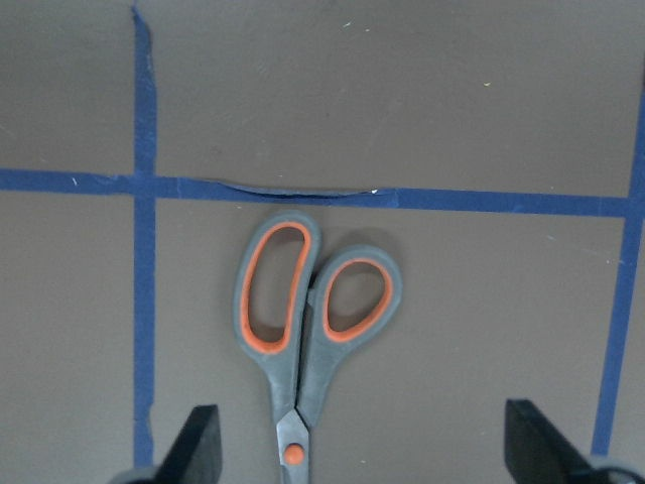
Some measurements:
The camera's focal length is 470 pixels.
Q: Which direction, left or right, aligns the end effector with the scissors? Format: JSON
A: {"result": "left"}
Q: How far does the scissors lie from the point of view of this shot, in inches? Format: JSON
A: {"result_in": 9.0}
